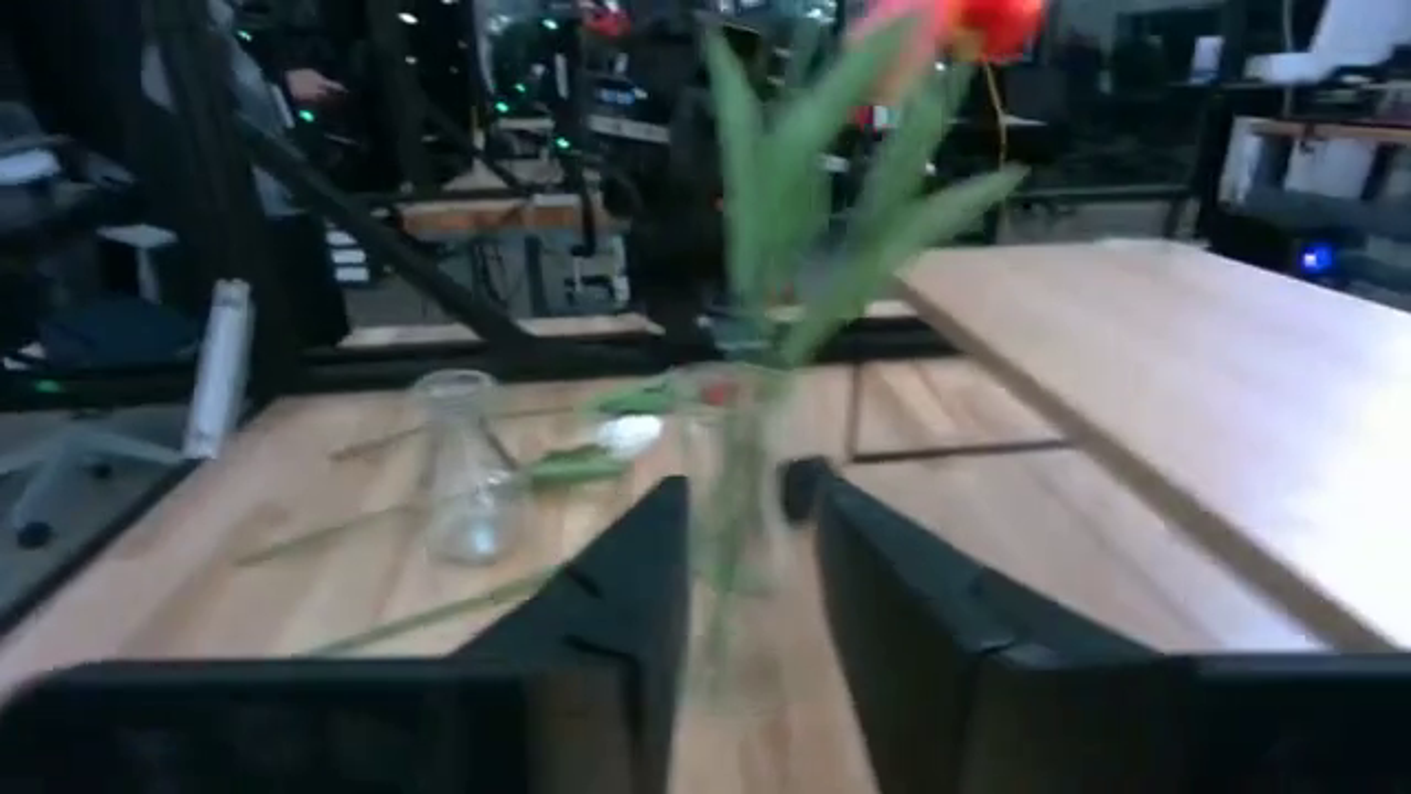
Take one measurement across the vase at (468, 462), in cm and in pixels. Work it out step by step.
Real span ~ 11.0 cm
Endpoints: (460, 372), (479, 563)
Span in the image = sqrt((479 - 460)**2 + (563 - 372)**2) = 192 px
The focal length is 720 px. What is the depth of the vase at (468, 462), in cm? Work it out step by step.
Distance = focal length * real span / span in the image = 720 * 11.0 / 192 = 41.2 cm
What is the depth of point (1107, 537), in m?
0.411
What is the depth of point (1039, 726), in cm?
4.9
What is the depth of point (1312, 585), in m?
0.155
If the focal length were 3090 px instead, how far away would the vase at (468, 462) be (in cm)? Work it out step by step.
Distance = focal length * real span / span in the image = 3090 * 11.0 / 192 = 177.0 cm
